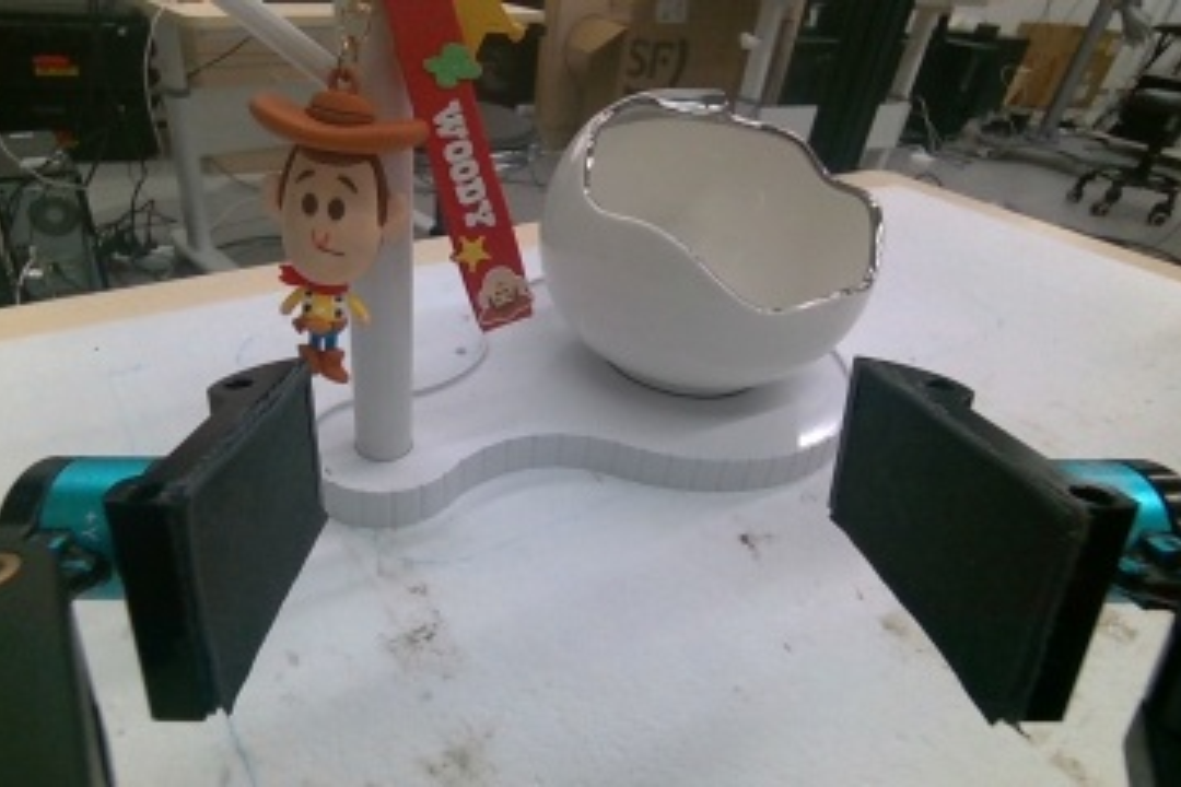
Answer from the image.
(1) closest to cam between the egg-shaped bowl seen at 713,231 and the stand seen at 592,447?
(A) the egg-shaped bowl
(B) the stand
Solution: (B)
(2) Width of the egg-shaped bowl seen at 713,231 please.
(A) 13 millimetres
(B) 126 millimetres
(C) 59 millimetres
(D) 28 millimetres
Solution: (B)
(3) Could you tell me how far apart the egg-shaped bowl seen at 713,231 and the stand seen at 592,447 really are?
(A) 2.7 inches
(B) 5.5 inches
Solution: (B)
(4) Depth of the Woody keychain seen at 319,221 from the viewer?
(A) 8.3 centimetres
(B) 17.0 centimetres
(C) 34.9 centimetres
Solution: (B)
